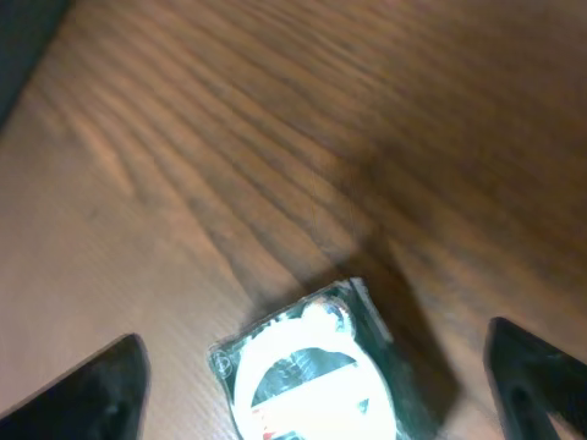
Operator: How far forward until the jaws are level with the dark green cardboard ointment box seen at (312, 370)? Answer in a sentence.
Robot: The axial distance from the jaws to the dark green cardboard ointment box seen at (312, 370) is 2.7 cm.
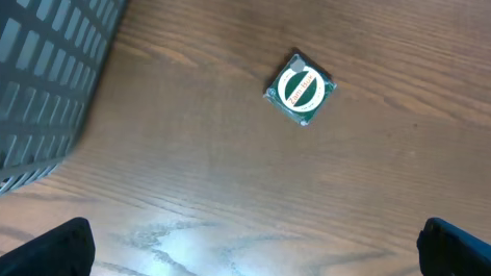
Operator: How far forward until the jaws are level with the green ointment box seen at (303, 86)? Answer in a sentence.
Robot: The axial distance from the jaws to the green ointment box seen at (303, 86) is 31.0 cm.
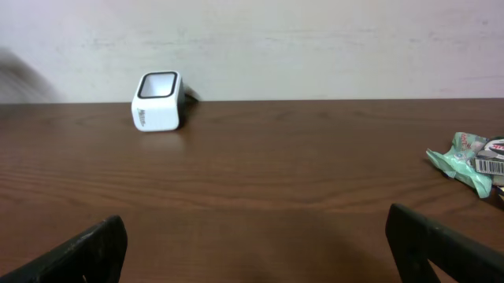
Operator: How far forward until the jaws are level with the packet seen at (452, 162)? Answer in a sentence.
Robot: The axial distance from the jaws to the packet seen at (452, 162) is 22.4 cm.
